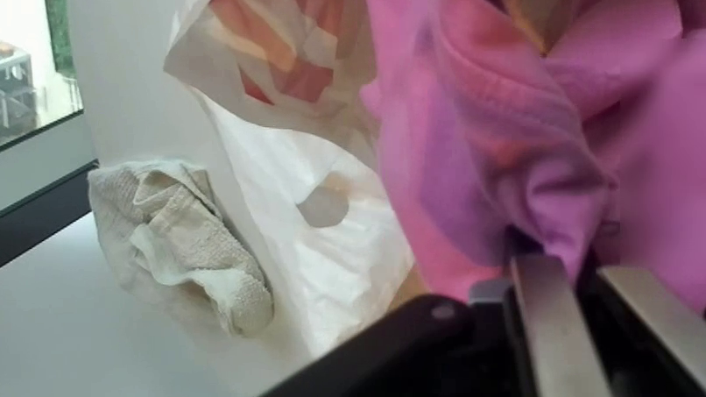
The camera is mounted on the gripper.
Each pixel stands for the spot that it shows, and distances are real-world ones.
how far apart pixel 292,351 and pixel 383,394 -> about 0.652 m
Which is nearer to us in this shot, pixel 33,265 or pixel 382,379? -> pixel 382,379
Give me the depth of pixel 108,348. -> about 1.369 m
